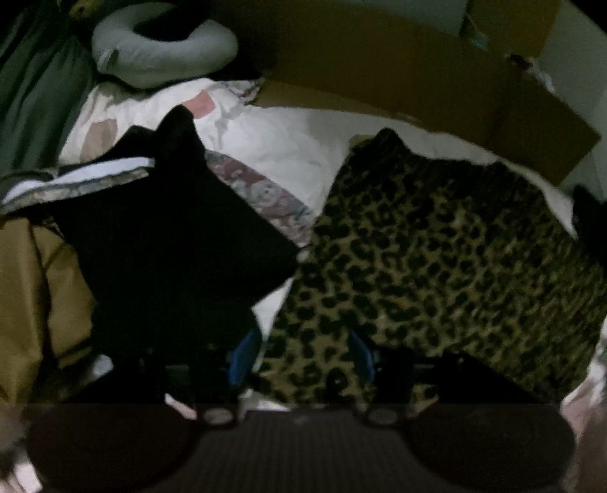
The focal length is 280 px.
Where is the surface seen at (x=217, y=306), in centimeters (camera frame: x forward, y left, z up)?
(25.4, 7.8, -4.4)

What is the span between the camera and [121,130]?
350mm

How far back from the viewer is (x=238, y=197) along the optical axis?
0.333 meters

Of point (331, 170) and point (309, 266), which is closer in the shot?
point (309, 266)

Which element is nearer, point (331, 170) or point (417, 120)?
point (331, 170)

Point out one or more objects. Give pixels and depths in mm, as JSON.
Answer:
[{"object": "leopard-print garment", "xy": [436, 247], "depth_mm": 315}, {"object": "black garment", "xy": [170, 235], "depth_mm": 247}, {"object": "white bed sheet", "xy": [273, 140], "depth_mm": 401}, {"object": "grey neck pillow", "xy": [159, 49], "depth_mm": 328}]

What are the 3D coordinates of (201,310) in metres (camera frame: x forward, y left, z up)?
(0.242, 0.090, -0.046)

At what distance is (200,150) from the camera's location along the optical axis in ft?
1.017

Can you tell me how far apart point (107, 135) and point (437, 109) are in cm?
61.6

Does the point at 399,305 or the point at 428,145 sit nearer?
the point at 399,305

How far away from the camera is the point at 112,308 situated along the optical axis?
199mm

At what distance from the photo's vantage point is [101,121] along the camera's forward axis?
0.353m

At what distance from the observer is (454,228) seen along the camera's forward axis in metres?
0.310

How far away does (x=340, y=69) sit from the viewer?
501 mm

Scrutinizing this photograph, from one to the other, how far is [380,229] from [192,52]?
0.426m

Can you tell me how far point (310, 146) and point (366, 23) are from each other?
309 millimetres

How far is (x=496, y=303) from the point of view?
285 millimetres

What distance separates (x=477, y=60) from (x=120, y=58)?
0.632 metres
